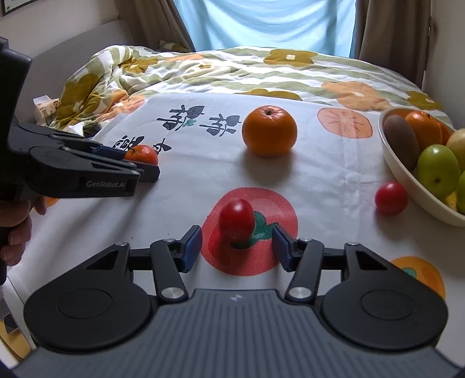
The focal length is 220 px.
Q1. The large orange width (inches)?
A1. about 2.3 in

Q2. Which object, the cream fruit bowl or the kiwi, has more distance to the camera?
A2. the kiwi

Q3. Please report the distance between the lens and the red cherry tomato. [inches]
A3. about 6.1 in

